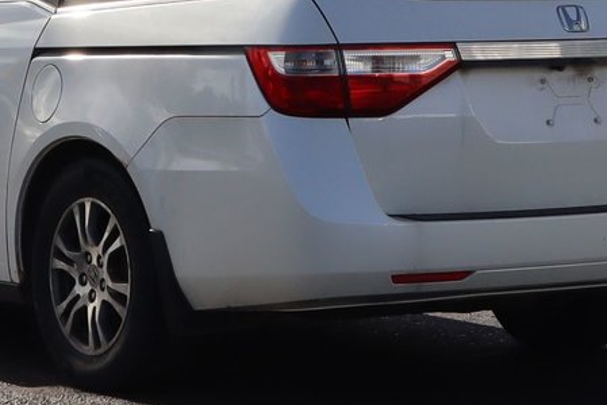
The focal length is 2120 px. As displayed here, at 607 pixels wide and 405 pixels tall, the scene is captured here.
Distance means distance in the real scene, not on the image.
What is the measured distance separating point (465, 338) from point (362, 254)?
195cm

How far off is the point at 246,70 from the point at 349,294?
27.4 inches

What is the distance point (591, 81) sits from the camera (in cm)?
629

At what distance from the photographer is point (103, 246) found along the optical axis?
651 centimetres

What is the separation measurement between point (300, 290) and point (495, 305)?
0.64 metres

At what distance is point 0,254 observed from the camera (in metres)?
6.90

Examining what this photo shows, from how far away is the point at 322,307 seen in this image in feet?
19.9

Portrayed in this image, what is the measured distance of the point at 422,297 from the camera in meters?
6.05

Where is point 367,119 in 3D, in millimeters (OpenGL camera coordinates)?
(178, 233, -5941)

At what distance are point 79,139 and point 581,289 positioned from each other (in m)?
1.59

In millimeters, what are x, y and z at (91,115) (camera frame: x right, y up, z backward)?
(-644, 264, -6411)

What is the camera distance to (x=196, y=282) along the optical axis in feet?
20.2

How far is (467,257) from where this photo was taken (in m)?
6.03

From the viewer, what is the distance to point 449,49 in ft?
19.7

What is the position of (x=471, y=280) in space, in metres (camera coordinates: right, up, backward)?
(0.48, -0.22, -6.06)

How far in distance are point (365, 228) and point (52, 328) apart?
132 centimetres

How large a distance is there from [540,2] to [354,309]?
106cm

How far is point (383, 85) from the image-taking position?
19.5ft
